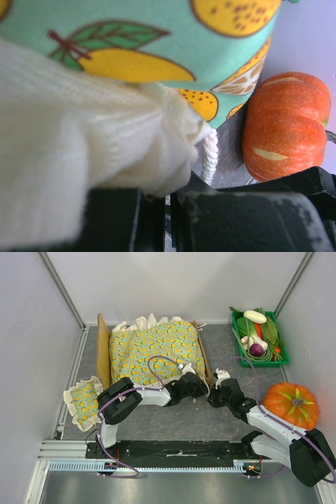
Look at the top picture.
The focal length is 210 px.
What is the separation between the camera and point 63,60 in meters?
0.061

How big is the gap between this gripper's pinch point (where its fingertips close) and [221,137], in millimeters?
214

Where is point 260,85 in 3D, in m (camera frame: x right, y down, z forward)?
(0.171, -0.079, 0.391)

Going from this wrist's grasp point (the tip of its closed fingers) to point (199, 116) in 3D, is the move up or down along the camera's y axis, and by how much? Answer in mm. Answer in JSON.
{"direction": "up", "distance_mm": 24}

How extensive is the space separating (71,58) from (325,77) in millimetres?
524

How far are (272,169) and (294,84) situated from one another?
146mm

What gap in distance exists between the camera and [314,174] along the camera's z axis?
12.5 centimetres

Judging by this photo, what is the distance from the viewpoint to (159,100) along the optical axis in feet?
0.256

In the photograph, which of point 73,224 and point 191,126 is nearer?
point 73,224

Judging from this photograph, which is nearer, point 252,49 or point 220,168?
point 252,49

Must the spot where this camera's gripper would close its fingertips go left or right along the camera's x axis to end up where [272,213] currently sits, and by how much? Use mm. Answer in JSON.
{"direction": "right", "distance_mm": 18}

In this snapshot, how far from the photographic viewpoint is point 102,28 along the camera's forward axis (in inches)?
2.14

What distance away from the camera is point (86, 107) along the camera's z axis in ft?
0.200

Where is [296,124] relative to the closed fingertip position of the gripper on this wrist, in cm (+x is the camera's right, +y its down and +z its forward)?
(19.4, -2.3, 16.5)

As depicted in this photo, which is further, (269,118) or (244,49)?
(269,118)

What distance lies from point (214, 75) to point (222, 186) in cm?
34.1

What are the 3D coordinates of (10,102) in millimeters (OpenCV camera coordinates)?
(-46, -7, 58)

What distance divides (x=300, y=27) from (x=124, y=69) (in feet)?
1.651

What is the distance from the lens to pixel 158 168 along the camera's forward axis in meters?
0.069

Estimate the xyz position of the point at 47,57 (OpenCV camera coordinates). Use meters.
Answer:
(-0.037, -0.020, 0.060)

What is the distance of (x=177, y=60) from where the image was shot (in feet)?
0.207

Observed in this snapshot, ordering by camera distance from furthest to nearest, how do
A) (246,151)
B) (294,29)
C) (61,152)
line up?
1. (294,29)
2. (246,151)
3. (61,152)

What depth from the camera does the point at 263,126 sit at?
13.47 inches

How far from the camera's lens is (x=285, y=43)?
1.491 ft

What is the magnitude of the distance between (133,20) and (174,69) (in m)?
0.019

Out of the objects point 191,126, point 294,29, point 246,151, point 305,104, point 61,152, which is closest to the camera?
point 61,152
